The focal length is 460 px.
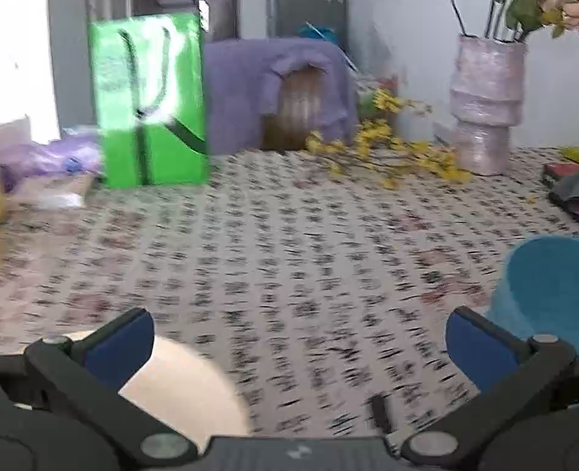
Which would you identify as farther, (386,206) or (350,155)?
(350,155)

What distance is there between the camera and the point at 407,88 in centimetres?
204.3

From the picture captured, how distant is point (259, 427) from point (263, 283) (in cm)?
19.0

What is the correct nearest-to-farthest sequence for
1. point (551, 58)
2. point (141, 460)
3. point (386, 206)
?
1. point (141, 460)
2. point (386, 206)
3. point (551, 58)

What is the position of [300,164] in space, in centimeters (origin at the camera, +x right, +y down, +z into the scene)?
(2.0, -12.5, 80.8)

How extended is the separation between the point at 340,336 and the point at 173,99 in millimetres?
461

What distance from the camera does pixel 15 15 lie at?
7.460 feet

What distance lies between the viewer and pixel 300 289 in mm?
470

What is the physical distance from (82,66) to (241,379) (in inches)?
136.65

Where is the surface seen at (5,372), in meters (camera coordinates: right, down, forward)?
(-0.062, 0.031, 0.084)

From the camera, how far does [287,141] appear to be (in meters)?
1.356

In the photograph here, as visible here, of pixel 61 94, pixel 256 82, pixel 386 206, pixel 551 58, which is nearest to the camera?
pixel 386 206

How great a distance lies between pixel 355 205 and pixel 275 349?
32.0cm

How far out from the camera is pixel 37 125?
2643 mm

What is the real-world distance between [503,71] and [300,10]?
2.663 m

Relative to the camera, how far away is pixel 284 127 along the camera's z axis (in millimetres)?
1344

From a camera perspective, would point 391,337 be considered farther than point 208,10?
No

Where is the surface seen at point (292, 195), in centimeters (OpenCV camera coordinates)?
(0.4, -5.9, 68.4)

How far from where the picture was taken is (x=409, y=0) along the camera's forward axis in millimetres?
1891

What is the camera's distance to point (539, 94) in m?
1.060

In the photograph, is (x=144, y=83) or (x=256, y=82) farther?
(x=256, y=82)

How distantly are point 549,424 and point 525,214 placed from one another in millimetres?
635

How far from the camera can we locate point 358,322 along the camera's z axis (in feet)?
1.379
